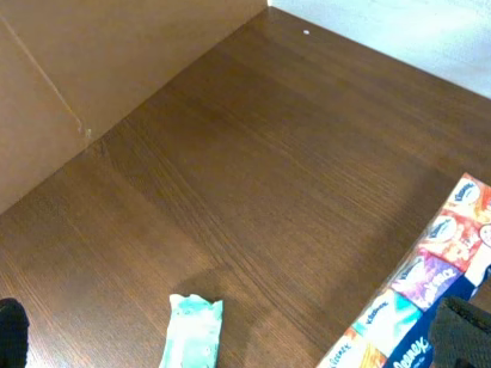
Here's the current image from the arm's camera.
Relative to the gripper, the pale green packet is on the left.
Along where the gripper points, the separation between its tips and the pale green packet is 19.4 centimeters.
